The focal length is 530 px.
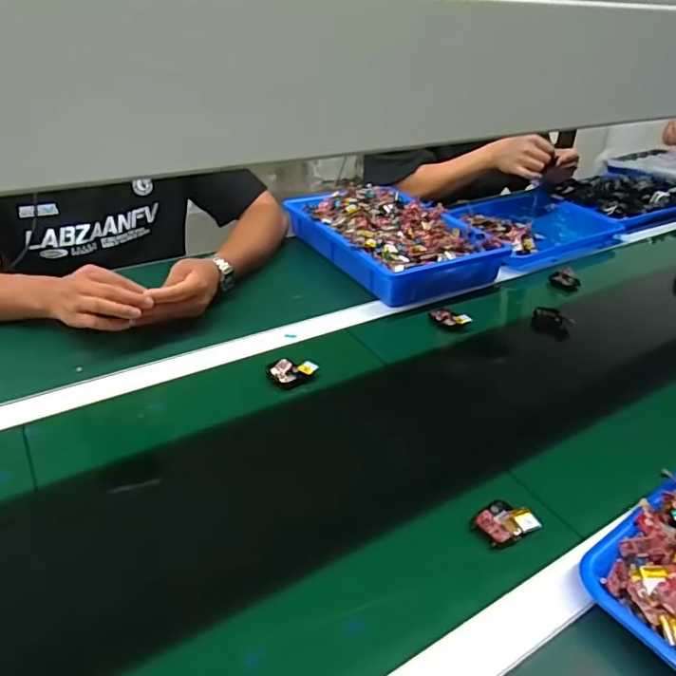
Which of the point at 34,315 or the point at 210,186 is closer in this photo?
the point at 34,315

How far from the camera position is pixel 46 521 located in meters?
0.776

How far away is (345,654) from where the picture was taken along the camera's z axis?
1.308 ft

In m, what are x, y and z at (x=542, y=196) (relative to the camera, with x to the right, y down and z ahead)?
(0.467, -0.324, 1.218)

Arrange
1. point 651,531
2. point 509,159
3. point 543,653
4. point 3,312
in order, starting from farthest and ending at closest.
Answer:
point 509,159 → point 3,312 → point 651,531 → point 543,653

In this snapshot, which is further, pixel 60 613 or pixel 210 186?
pixel 210 186

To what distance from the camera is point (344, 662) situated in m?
0.397

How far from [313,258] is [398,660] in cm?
67.2

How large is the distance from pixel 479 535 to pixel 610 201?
3.092 feet

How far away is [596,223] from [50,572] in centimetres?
114.0

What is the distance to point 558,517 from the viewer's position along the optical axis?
0.493 m

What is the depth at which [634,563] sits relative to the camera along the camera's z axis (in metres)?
0.432

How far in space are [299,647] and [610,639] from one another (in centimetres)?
23.0

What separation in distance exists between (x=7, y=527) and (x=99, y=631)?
199 millimetres

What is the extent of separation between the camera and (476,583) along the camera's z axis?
0.443 meters

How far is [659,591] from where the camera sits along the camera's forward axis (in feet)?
1.323

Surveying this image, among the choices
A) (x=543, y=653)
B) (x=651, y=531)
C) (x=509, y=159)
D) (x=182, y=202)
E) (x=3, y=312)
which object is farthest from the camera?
(x=509, y=159)

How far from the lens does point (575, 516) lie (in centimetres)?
49.2

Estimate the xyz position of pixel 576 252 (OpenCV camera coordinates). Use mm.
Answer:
(455, -164, 1017)

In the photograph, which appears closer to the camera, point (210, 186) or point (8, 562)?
point (8, 562)

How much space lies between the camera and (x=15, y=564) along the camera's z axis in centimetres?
74.2

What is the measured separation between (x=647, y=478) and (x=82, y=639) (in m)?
0.764

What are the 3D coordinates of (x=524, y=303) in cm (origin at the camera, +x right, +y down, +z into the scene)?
(29.3, -5.4, 83.8)
